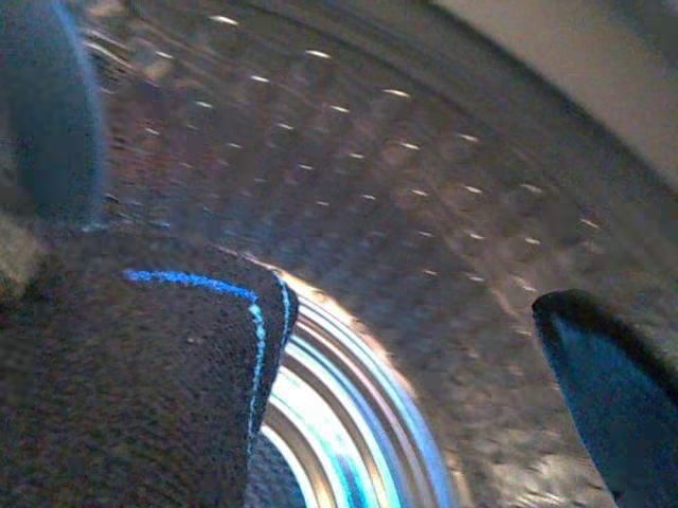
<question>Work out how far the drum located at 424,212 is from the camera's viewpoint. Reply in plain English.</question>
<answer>The drum located at 424,212 is at a depth of 31.2 cm.</answer>
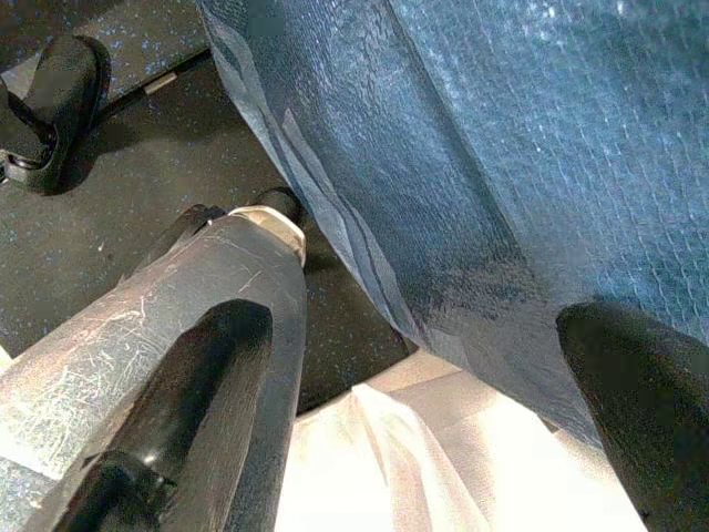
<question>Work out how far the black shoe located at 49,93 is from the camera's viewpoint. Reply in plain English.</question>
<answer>The black shoe located at 49,93 is at a depth of 51.5 cm.</answer>
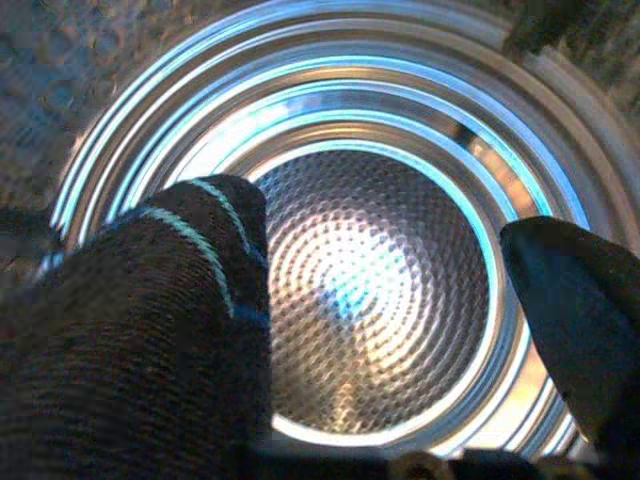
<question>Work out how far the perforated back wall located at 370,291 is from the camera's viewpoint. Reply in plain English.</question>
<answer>The perforated back wall located at 370,291 is at a depth of 42.0 cm.</answer>
